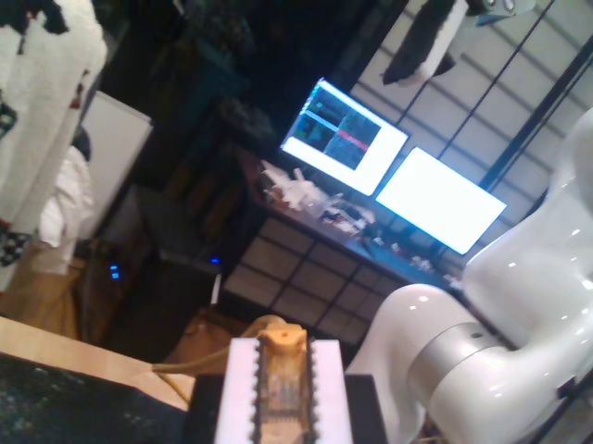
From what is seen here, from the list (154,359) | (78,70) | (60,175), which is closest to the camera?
(78,70)

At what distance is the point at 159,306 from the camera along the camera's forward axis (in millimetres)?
1803

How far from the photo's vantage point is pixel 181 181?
2525 mm

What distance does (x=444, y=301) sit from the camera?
22.68 inches

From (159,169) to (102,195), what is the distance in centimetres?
33.4

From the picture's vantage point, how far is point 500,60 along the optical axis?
2490 millimetres

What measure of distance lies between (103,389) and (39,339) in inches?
7.43

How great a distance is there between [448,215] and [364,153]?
1.843 feet

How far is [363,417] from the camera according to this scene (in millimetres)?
116

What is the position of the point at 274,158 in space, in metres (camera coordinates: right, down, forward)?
(-0.095, -0.281, 2.343)

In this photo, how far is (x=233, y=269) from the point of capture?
8.409 feet

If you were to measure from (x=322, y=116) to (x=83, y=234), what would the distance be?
41.70 inches

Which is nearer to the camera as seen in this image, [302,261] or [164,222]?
[164,222]

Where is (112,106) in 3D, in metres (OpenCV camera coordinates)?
(-0.671, -0.434, 2.064)

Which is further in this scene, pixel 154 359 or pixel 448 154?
pixel 448 154

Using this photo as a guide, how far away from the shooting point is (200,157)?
2.516m

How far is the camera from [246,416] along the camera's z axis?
107 millimetres

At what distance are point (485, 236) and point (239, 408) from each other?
2.715 meters

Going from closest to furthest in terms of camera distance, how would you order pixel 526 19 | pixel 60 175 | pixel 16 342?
pixel 16 342, pixel 60 175, pixel 526 19

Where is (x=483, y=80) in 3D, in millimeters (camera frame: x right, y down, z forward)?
(818, -641, 2509)

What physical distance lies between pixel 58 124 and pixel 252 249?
5.051ft

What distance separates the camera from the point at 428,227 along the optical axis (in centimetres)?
254.0
